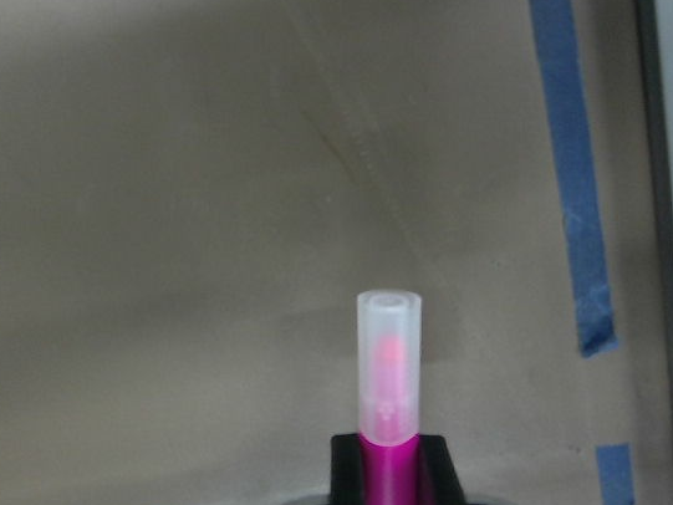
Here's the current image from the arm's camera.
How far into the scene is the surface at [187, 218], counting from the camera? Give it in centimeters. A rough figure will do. Looks like 16 centimeters.
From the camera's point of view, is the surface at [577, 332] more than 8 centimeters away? yes
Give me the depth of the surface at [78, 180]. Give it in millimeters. Somewhere near 162 millimeters.
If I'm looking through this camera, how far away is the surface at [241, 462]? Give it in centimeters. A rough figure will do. I'd estimate 18 centimeters.
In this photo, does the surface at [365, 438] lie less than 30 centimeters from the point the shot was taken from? yes
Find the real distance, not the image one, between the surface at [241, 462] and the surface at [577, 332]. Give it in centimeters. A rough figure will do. It's about 11 centimeters.
